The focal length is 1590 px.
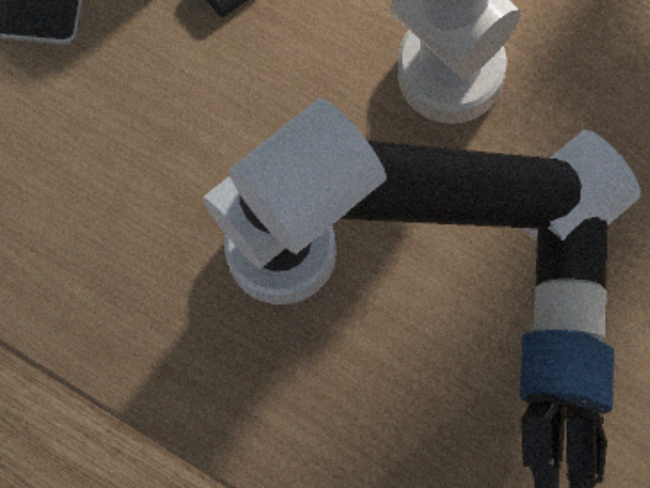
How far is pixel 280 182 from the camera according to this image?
977mm

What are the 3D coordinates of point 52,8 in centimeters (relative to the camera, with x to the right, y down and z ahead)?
(-23.1, -20.0, 138.5)

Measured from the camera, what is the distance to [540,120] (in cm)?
134.3

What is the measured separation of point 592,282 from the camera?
114.4 centimetres

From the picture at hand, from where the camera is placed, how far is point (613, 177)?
1.154 meters

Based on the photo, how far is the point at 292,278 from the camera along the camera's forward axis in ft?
4.178

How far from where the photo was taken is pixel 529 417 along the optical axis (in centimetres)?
109.2

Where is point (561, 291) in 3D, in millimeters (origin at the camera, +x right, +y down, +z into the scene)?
(171, 34, 1139)

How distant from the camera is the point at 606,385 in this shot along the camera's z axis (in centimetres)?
114.2

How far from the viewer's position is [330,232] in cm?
128.5

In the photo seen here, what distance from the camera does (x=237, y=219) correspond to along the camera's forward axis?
115.8 cm

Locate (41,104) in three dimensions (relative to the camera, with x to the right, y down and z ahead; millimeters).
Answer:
(-237, -117, 1367)

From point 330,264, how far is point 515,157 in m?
0.222
